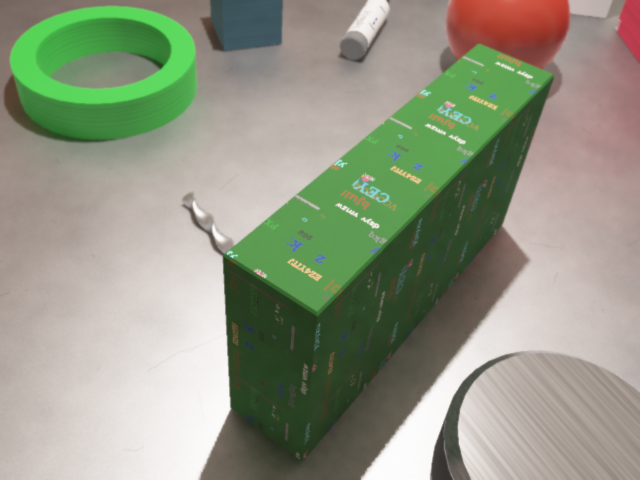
Operator: Depth estimate for the box at (x=374, y=246), please. Give it in cm. Number only.
Robot: 22.8
Operator: farther from camera: the spot at pixel (x=116, y=70) or the spot at pixel (x=316, y=382)?
Robot: spot at pixel (x=116, y=70)
Operator: How far back from the lens is the spot at pixel (x=412, y=137) in cm? Number only.
Robot: 26.8
